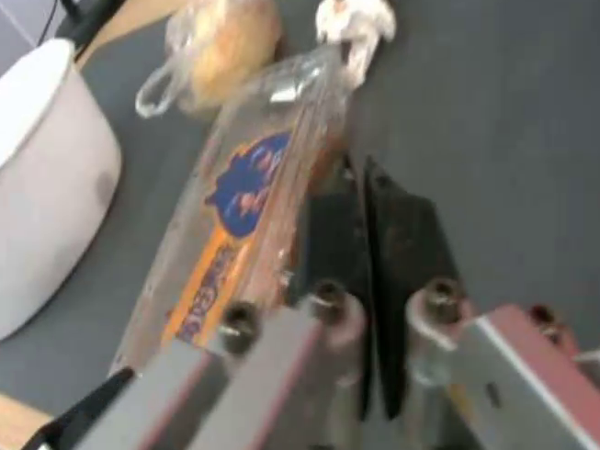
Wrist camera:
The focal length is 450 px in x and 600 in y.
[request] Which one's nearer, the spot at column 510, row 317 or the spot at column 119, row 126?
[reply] spot at column 510, row 317
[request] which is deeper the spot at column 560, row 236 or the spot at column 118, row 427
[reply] spot at column 560, row 236
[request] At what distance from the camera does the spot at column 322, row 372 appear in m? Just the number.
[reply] 0.082
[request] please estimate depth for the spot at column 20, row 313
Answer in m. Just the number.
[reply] 0.366
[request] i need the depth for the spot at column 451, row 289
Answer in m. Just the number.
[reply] 0.091
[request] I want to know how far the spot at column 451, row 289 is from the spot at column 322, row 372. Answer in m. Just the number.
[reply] 0.030
